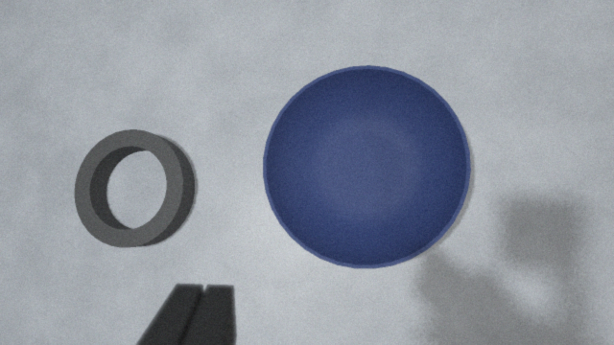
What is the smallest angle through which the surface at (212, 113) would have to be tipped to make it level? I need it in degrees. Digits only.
0
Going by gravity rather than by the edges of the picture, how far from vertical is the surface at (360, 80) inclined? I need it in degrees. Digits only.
33
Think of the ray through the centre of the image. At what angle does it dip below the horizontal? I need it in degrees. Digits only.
78
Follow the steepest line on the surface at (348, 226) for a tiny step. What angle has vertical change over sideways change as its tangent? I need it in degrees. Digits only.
32
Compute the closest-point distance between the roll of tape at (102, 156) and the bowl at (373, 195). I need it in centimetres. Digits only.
7.9
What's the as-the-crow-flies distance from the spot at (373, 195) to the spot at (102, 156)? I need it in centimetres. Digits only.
25.0
